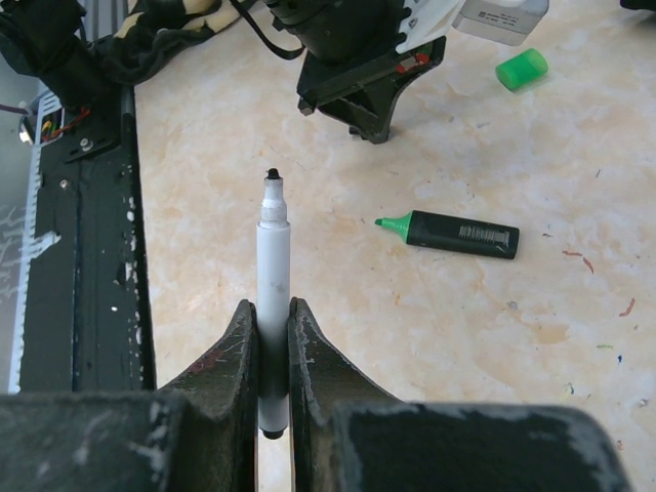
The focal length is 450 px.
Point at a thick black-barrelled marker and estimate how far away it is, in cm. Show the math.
Position in the image: (426, 230)
Edges: (375, 221), (517, 244)
Apparent size = √((517 − 375)² + (244 − 221)²) = 144 px
Actual size ≈ 9.8 cm
Distance = focal length × actual size ÷ apparent size = 450 × 9.8 ÷ 144 = 30.6 cm
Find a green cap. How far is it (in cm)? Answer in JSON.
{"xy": [524, 69], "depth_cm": 35.8}
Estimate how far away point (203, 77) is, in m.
0.492
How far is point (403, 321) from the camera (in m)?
0.310
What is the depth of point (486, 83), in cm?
37.7
